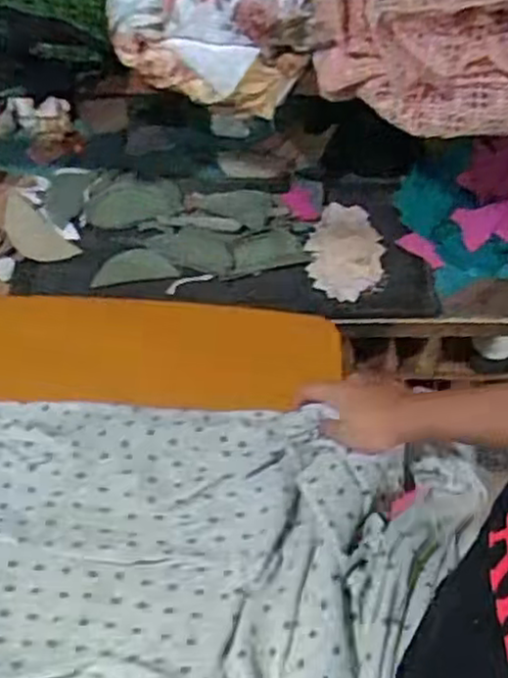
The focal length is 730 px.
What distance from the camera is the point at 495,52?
2.193 feet

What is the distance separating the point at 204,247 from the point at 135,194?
0.132m

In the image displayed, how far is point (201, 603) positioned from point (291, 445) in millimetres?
157

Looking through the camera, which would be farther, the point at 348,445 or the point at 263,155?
the point at 263,155

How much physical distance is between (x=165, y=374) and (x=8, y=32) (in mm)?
363

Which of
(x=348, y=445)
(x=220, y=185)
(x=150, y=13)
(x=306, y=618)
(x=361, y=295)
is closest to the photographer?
(x=306, y=618)

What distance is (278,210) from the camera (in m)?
0.983

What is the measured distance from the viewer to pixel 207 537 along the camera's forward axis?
2.064 feet

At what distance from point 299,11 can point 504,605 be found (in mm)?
595

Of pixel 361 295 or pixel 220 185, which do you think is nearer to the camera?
pixel 361 295

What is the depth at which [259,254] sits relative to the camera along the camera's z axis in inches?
37.28

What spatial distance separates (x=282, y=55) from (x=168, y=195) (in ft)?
1.019

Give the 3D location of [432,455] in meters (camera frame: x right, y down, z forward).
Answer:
(0.172, 0.112, 0.691)

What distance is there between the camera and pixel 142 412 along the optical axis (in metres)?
0.708

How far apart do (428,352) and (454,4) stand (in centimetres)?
53.6

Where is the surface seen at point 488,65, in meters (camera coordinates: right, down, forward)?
(0.217, -0.250, 0.678)

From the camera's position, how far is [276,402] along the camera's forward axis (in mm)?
857

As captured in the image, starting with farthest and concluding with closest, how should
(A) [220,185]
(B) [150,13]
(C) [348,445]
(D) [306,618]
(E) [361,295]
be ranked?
(A) [220,185]
(E) [361,295]
(B) [150,13]
(C) [348,445]
(D) [306,618]

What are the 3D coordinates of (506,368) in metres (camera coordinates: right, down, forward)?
(0.385, 0.046, 1.090)

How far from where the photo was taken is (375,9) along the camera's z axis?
0.648m

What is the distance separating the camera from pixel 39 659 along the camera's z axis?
0.579 metres

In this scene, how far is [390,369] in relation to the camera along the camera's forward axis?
1.112m
